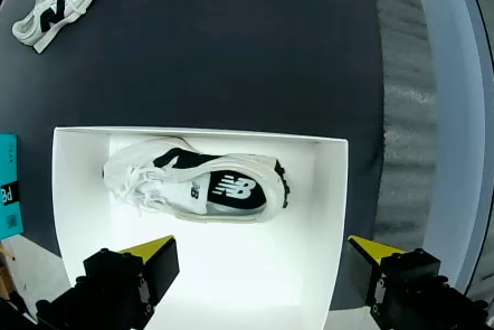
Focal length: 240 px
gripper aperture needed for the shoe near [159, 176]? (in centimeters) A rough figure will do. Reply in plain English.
A gripper closing on the shoe near [159, 176] needs an opening of about 9 cm.
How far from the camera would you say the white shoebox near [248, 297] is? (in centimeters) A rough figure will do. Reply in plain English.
The camera sees the white shoebox near [248, 297] at a depth of 37 cm.
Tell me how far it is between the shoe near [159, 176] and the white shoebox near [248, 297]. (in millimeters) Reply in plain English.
From the shoe near [159, 176] to the white shoebox near [248, 297] it is 266 mm.
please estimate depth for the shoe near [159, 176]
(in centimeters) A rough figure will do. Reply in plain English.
In camera coordinates, the shoe near [159, 176] has a depth of 29 cm.
